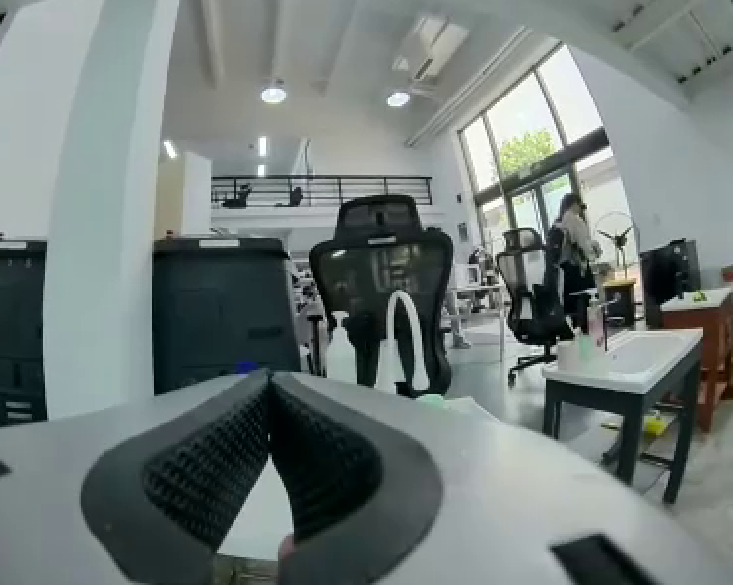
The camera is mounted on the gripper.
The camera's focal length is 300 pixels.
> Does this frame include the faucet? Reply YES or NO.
YES
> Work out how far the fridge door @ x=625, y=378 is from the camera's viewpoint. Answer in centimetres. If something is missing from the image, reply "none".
none
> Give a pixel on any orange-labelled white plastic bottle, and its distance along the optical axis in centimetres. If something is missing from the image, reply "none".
none
